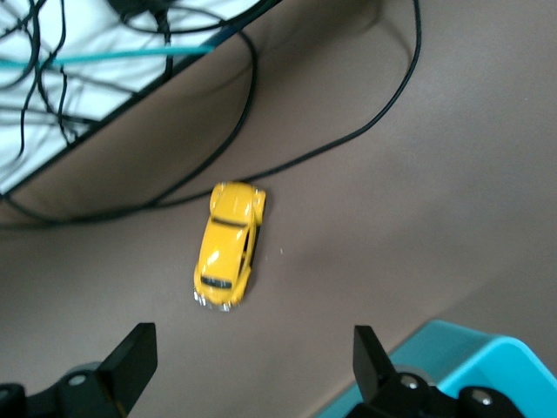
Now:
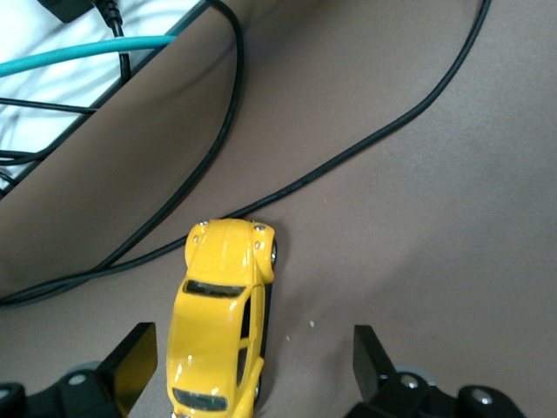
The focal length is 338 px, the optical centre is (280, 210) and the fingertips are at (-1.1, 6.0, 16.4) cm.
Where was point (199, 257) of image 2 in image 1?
[220, 203]
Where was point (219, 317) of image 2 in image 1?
[231, 238]
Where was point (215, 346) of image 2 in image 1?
[229, 253]
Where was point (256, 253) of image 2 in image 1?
[254, 206]
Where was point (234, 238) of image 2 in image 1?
[242, 194]
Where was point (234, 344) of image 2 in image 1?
[239, 254]
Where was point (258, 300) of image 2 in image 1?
[252, 234]
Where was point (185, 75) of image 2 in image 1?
[215, 81]
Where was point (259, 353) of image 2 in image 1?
[249, 264]
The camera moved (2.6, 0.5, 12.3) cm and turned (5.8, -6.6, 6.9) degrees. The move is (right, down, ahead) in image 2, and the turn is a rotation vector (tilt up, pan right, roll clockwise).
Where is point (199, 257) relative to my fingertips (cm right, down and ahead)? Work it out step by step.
Match in image 1: (220, 203)
Lens distortion: small
With the camera's turn undone = (220, 203) rotated by (-5.8, 6.6, -6.9) degrees = (261, 242)
Disparity in x = 261 - 199 = 62 px
Pixels from centre = 261 - 280 = -19 px
Depth = (focal length * move right - pixels from centre * move ahead) / disparity = (338 * 2.6 - (-19) * 12.3) / 62 = (878.8 - (-233.7)) / 62 = 1112.5 / 62 = 17.9 cm
Right of the camera = (x - centre x) * depth / focal length = (199 - 280) * 17.9 / 338 = -4.3 cm
Down from the camera = (y - centre y) * depth / focal length = (257 - 210) * 17.9 / 338 = 2.5 cm
From the fingertips = (right, down, depth) - fingertips = (-4.3, 2.5, 17.9) - (-1.1, 6.0, 16.4) = (-3.2, -3.5, 1.5) cm
Between the fingers? no
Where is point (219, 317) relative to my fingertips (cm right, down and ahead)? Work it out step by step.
Match in image 1: (231, 238)
Lens distortion: small
With the camera's turn undone = (231, 238) rotated by (-5.8, 6.6, -6.9) degrees = (276, 276)
Disparity in x = 276 - 219 = 57 px
Pixels from centre = 276 - 280 = -4 px
Depth = (focal length * move right - pixels from centre * move ahead) / disparity = (338 * 2.6 - (-4) * 12.3) / 57 = (878.8 - (-49.2)) / 57 = 928 / 57 = 16.3 cm
Right of the camera = (x - centre x) * depth / focal length = (219 - 280) * 16.3 / 338 = -2.9 cm
Down from the camera = (y - centre y) * depth / focal length = (317 - 210) * 16.3 / 338 = 5.2 cm
From the fingertips = (right, down, depth) - fingertips = (-2.9, 5.2, 16.3) - (-1.1, 6.0, 16.4) = (-1.8, -0.8, -0.1) cm
Between the fingers? yes
